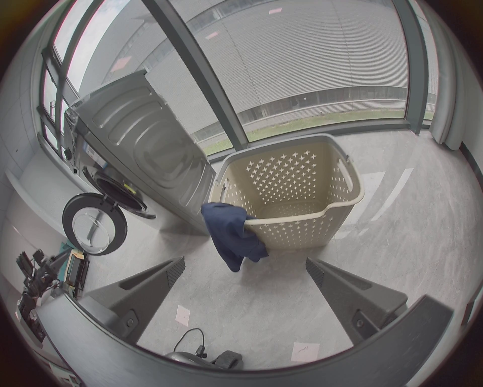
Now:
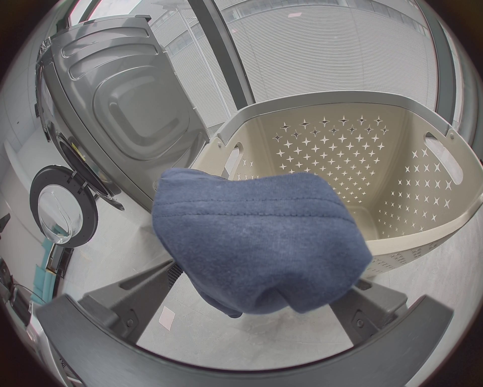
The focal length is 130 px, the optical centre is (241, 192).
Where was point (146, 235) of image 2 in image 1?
[166, 236]
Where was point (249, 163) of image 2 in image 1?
[233, 186]
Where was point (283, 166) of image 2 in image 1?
[255, 182]
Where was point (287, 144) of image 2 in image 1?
[254, 172]
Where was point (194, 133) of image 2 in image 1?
[197, 159]
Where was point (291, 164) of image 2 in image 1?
[259, 181]
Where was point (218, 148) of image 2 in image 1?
[217, 186]
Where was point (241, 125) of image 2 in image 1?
[226, 168]
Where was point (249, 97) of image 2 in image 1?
[234, 120]
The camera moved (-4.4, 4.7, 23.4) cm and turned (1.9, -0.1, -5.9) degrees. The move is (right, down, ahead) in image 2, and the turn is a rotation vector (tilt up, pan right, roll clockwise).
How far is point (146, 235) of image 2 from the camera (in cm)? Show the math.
Same point in image 1: (166, 236)
Lens distortion: too large to triangulate
Depth by eye ≈ 63.2 cm
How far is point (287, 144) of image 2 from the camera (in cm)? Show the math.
Same point in image 1: (254, 172)
Lens distortion: small
Without the rotation = (254, 172) rotated by (-1.9, 0.1, 5.9) degrees = (256, 178)
Shift in y = 178 − 144 = 34 px
Pixels from centre = 178 − 192 = -14 px
Depth = (focal length × move down − pixels from centre × move ahead) / shift = (130 × 4.7 − (-14) × 23.4) / 34 = (611 − (-327.6)) / 34 = 938.6 / 34 = 27.6 cm
